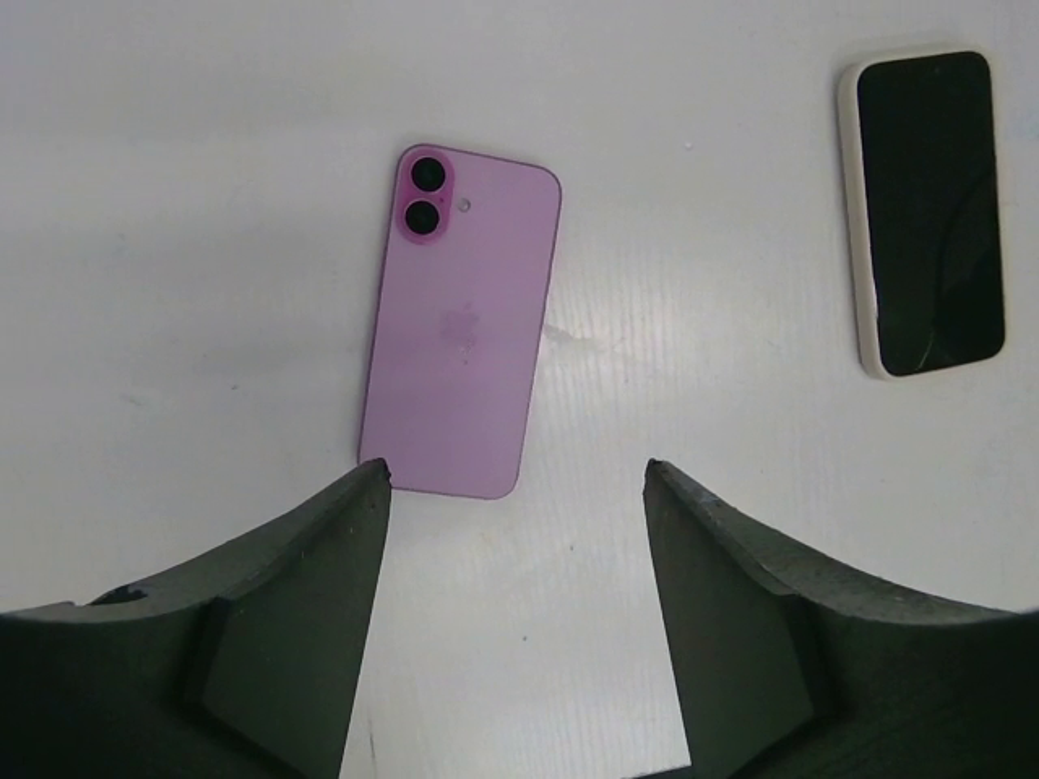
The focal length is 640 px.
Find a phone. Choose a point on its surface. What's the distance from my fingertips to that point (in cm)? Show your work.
Where the fingertips would meet: pixel (515, 473), depth ≈ 14.9 cm
Phone: pixel (474, 218), depth ≈ 26.9 cm
Ahead = object depth - fingertip depth = 26.9 - 14.9 = 12.0 cm
Right of the fingertips ≈ -1.8 cm
Down from the fingertips ≈ -9.4 cm
Distance = √(ahead² + right² + down²) = √(12.0² + (-1.8)² + (-9.4)²) = 15.3 cm
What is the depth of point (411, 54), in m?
0.259
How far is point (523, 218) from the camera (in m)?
0.272
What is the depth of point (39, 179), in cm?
24.4
